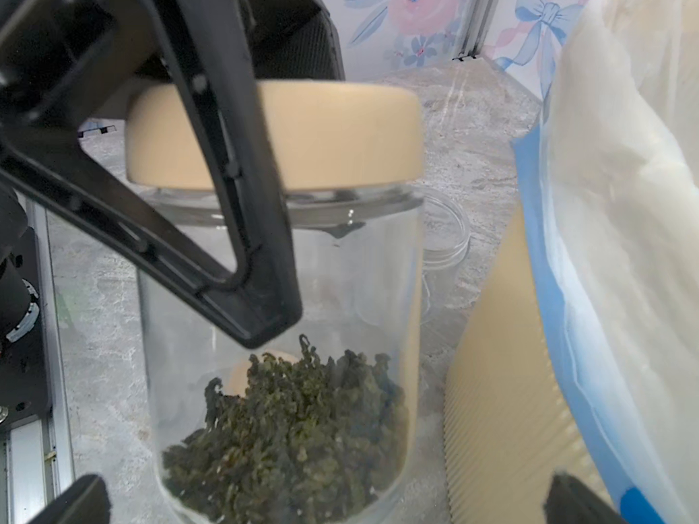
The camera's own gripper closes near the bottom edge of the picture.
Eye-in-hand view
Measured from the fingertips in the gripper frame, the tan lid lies 0.001 m right, 0.063 m up and 0.042 m forward.
